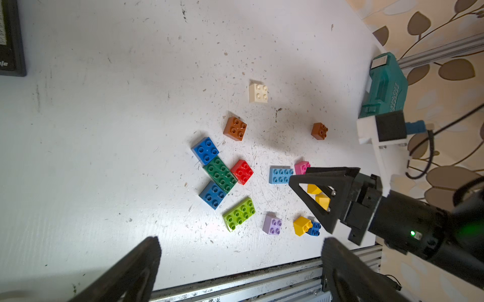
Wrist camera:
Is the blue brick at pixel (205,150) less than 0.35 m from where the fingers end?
Yes
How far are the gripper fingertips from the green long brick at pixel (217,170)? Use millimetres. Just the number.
202
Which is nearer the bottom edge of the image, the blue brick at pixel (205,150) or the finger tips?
The finger tips
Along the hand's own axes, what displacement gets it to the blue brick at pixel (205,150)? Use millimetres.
57 left, 34 down and 180 forward
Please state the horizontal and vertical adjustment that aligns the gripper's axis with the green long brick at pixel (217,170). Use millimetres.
40 left and 72 down
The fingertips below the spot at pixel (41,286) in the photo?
No
